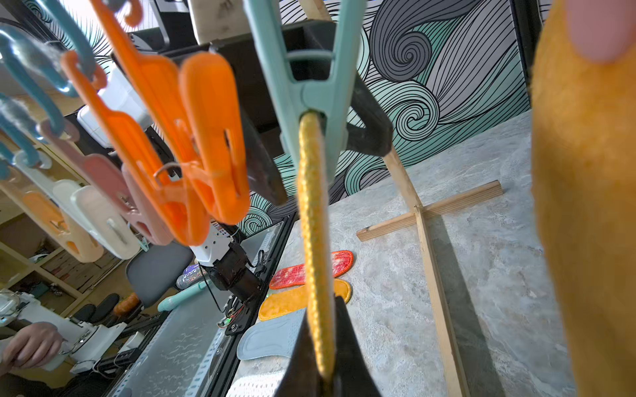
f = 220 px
What's the camera depth reading for the spot at pixel (412, 60), in meters?
Answer:
0.549
Can you tell if the spot at pixel (559, 349) is closer to the camera than the spot at pixel (287, 280)? Answer yes or no.
Answer:
yes
Estimate the true distance between the spot at pixel (372, 226) and the spot at pixel (254, 353). Report lengths in meters.
Answer:
0.350
The spot at pixel (372, 226) vs the spot at pixel (145, 381), which is nearer the lens?
Answer:
spot at pixel (372, 226)
Determine whether the spot at pixel (254, 353) is positioned at a distance of less than 0.2 metres from the camera. Answer yes or no.
Answer:
no
What's the depth to the spot at pixel (344, 193), in meters?
Answer:
0.759
